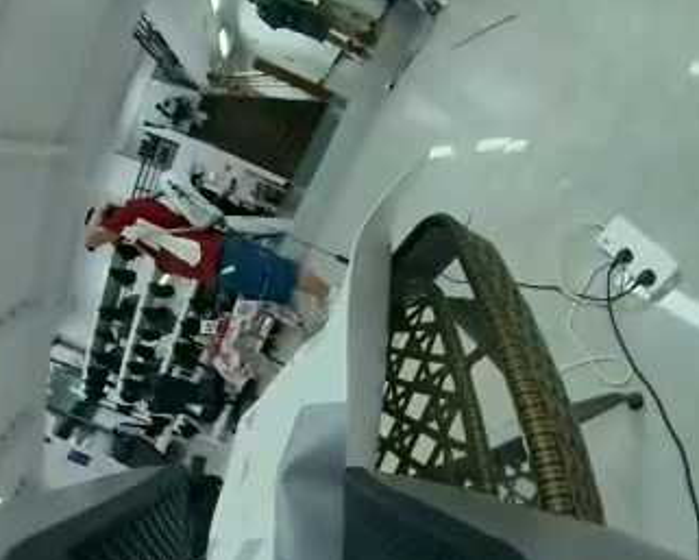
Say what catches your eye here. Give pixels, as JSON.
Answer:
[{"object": "wicker table", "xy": [521, 364]}]

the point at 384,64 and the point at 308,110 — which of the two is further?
the point at 308,110

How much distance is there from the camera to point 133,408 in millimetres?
3048

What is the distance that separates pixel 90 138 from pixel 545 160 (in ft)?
12.70

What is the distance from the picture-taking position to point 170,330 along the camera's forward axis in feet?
9.72

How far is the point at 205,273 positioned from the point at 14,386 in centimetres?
387.6

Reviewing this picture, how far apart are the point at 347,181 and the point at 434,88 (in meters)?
1.35

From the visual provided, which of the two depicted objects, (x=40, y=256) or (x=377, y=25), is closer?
(x=40, y=256)

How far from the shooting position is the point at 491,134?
1.58 meters

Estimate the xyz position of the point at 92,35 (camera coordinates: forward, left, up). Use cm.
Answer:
(225.8, 235.5, 258.6)

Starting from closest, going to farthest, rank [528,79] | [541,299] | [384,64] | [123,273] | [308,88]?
[541,299]
[528,79]
[123,273]
[384,64]
[308,88]

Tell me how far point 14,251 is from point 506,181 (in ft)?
13.36

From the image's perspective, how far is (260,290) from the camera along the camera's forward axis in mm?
1801

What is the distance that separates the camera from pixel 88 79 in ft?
8.08

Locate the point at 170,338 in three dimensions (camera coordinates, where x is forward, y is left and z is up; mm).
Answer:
(2974, 1802, -593)

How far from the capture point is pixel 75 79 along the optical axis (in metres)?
2.31

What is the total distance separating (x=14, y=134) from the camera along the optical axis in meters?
1.75

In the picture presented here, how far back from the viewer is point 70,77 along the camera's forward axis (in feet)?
7.27
